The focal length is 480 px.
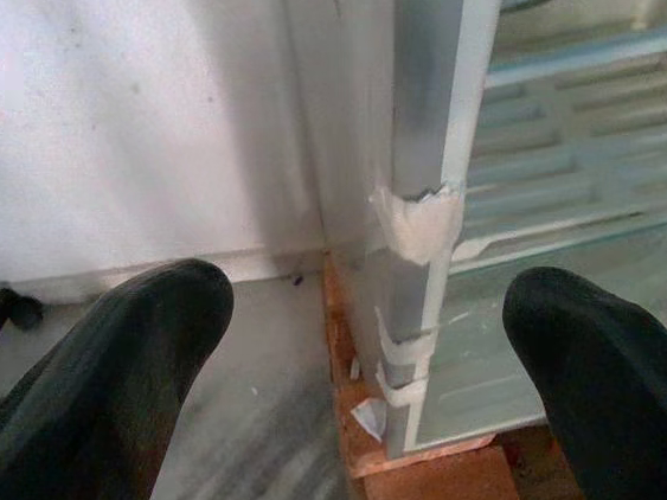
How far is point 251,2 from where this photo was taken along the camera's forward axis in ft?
1.815

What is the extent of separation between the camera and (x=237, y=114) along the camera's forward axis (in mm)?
663

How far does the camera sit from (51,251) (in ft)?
2.702

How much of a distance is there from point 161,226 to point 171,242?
4.1cm

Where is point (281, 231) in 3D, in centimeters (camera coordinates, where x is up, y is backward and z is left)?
(3.2, -86.3, 9.4)

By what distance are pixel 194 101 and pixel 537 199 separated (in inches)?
18.04

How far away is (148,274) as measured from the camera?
3.31 inches

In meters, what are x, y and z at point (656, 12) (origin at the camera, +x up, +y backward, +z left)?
(0.247, -0.507, -0.336)

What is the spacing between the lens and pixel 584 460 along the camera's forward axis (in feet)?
0.258

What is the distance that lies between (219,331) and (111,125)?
2.101 ft

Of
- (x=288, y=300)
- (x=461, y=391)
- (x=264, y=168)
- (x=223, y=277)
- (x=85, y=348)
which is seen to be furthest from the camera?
(x=288, y=300)

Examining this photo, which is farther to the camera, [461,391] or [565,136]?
[461,391]

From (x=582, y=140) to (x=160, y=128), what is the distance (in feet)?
1.704

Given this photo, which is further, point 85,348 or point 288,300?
point 288,300

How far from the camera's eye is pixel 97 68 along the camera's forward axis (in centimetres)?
58.6

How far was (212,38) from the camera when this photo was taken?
1.896 feet

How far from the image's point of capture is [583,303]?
7.8cm

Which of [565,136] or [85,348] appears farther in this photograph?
[565,136]

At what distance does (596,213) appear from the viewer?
367 millimetres

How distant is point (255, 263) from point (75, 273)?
327 millimetres

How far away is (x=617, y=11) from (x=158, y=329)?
0.604 metres

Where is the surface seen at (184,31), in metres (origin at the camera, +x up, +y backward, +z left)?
(0.256, -0.567, 0.175)

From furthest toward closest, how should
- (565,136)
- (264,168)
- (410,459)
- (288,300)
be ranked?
1. (288,300)
2. (264,168)
3. (410,459)
4. (565,136)
